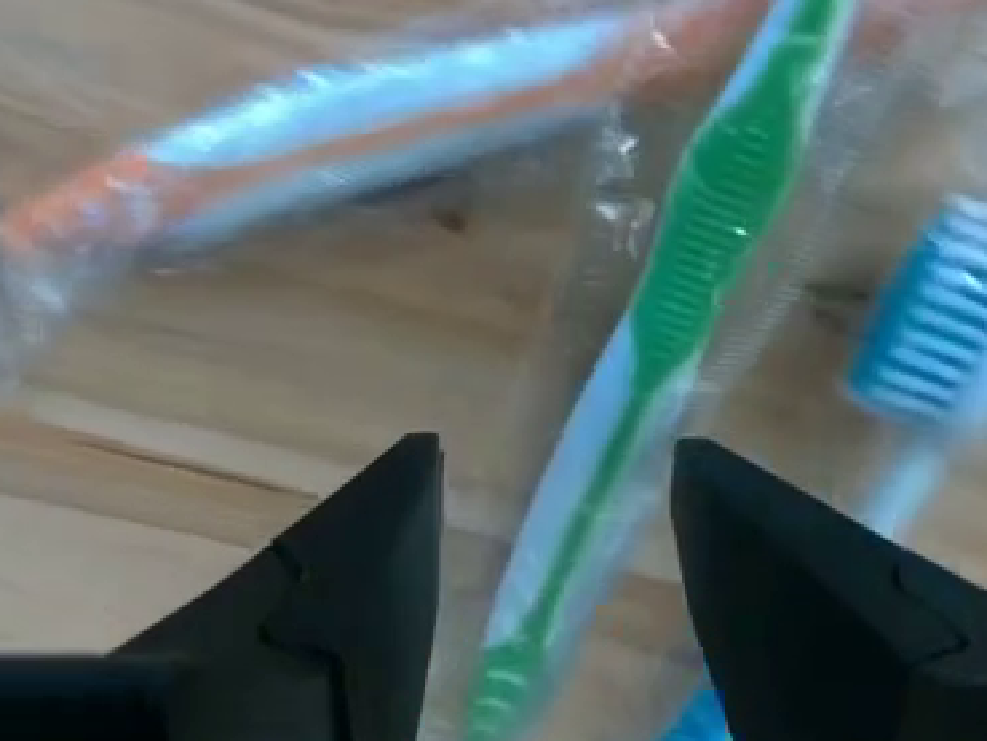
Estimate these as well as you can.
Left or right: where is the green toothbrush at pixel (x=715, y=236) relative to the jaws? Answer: right
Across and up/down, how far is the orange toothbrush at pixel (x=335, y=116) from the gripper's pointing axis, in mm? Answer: left 27, up 43
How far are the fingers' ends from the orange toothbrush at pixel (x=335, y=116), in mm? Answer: 52
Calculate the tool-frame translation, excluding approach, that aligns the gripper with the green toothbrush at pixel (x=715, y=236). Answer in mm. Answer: right 21, up 28
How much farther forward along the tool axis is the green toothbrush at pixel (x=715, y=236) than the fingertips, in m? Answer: 0.011
